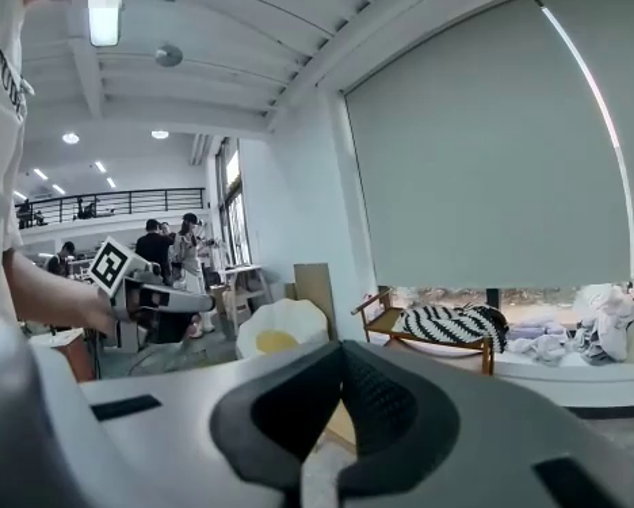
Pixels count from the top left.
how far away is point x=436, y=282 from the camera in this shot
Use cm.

approximately 125.3 centimeters

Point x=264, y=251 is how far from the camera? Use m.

approximately 3.029 meters

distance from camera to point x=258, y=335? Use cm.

approximately 190.8 centimeters

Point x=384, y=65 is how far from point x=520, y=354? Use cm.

approximately 223.7 centimeters

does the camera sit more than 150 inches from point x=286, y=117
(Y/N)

N

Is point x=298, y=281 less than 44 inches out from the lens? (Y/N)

N

